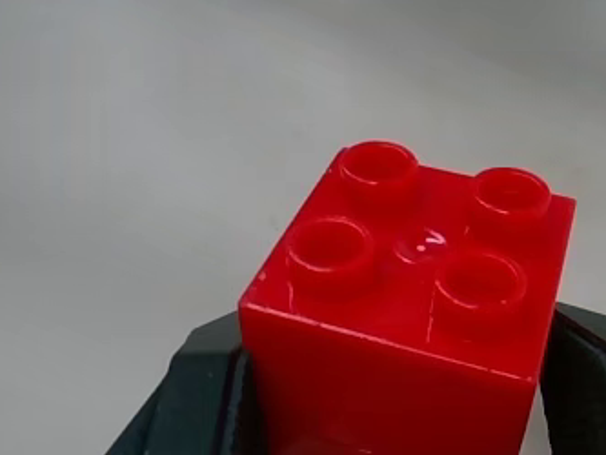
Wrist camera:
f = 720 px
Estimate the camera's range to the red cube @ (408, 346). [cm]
Its depth is about 7.4 centimeters.
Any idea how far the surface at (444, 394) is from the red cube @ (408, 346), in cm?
It comes to 0.7 centimeters.
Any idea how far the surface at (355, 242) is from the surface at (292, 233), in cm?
It's about 0.7 centimeters.
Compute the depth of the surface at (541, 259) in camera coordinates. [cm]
8.6 centimeters, roughly.
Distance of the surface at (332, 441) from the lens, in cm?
About 8.8 centimeters from the camera.
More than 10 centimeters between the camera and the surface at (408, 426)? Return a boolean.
False
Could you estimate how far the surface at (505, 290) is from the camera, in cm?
Estimated at 7.7 centimeters.
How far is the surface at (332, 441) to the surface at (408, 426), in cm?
That's roughly 1.2 centimeters.
